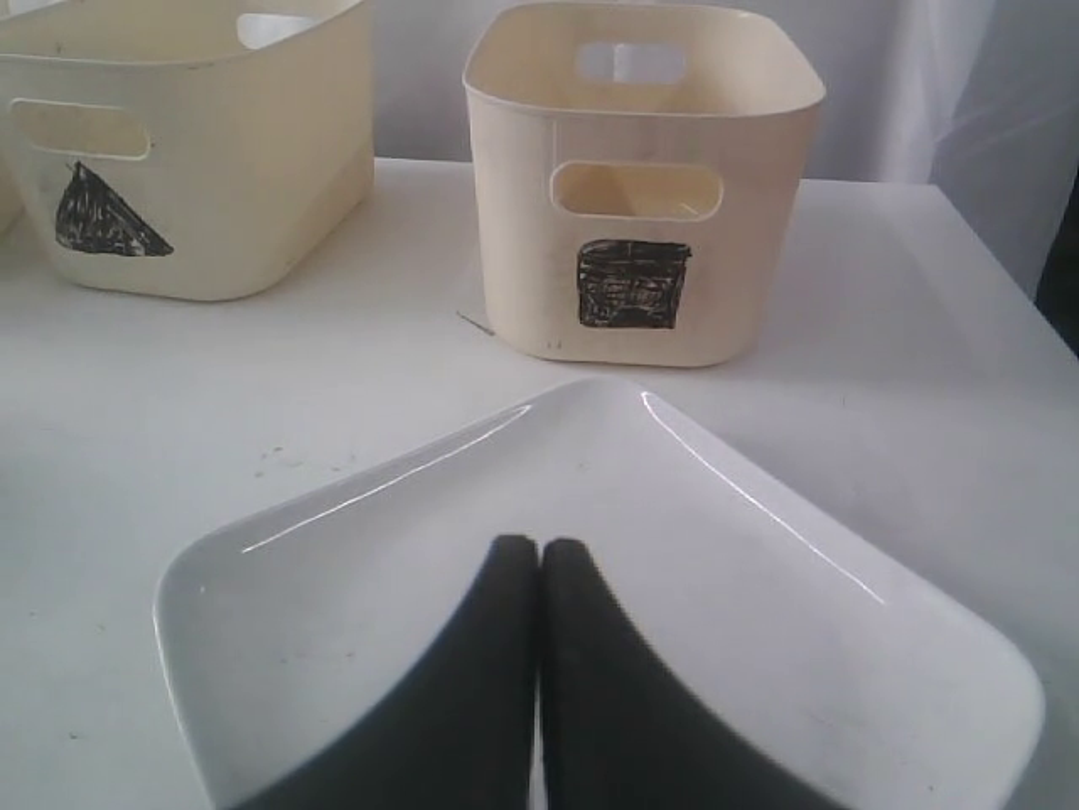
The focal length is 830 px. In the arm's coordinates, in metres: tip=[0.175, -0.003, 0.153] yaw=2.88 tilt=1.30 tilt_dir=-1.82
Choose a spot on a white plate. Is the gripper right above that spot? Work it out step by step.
White plate: at (336, 572)
Going straight down, the gripper lands: below the picture
Gap right in the picture ≈ -0.084 m
Gap up in the picture ≈ 0.149 m
Picture right, in the arm's axes = (cos(yaw), sin(yaw)) = (cos(2.88), sin(2.88)) = (-0.966, 0.259)
Picture up, in the arm's axes = (-sin(yaw), cos(yaw)) = (-0.259, -0.966)
Move = gap right * picture right + gap up * picture up = -0.084 * (-0.966, 0.259) + 0.149 * (-0.259, -0.966) = (0.043, -0.166) m
Target = tip + move = (0.175, -0.003) + (0.043, -0.166) = (0.218, -0.169) m
Distance to move = sqrt(0.043^2 + (-0.166)^2) = 0.171 m
Lined up (within 0.02 m)? 0.171 >= 0.02, so no
